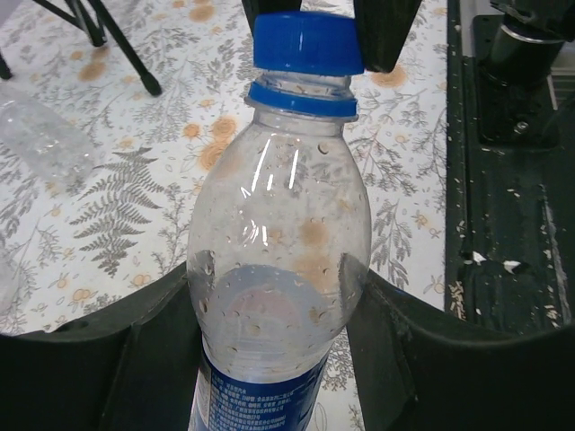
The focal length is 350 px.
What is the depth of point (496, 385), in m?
0.046
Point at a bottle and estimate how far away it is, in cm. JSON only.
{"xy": [52, 147], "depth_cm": 41.9}
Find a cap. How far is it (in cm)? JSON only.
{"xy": [304, 42], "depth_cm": 8.0}
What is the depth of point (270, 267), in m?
0.092
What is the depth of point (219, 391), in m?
0.114
